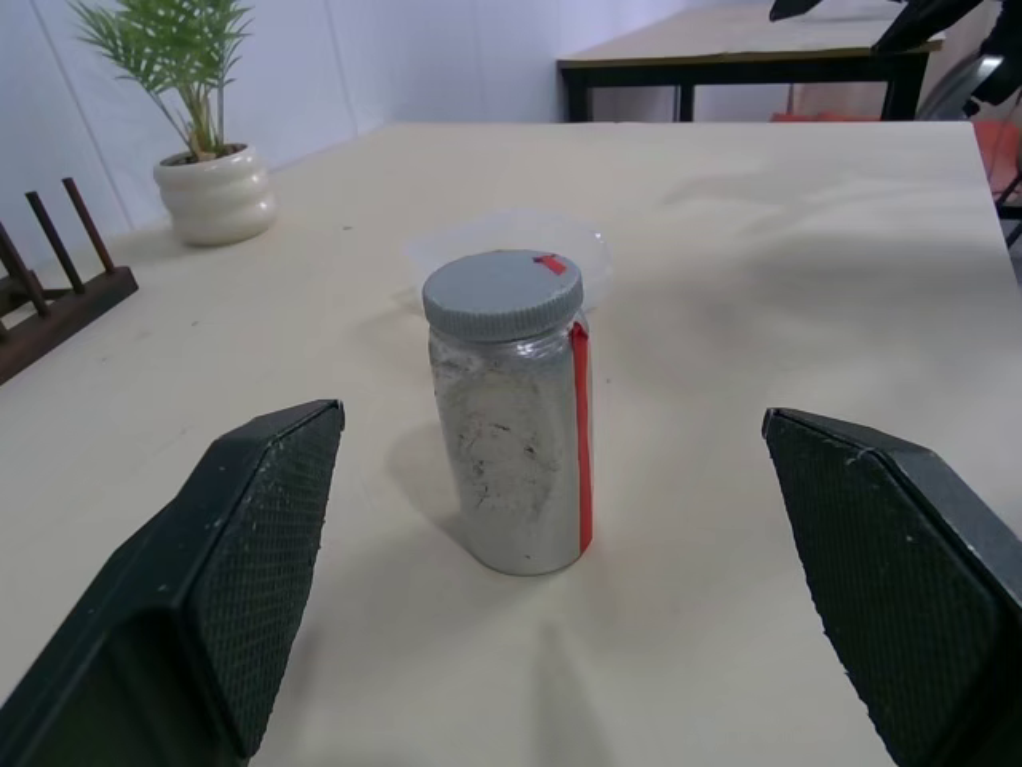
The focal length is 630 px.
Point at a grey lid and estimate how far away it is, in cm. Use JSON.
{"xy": [495, 296], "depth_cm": 16.9}
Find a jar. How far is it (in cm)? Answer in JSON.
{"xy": [508, 331], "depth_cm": 16.5}
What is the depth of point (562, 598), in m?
0.20
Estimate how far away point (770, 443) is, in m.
0.10
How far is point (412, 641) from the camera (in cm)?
19.0
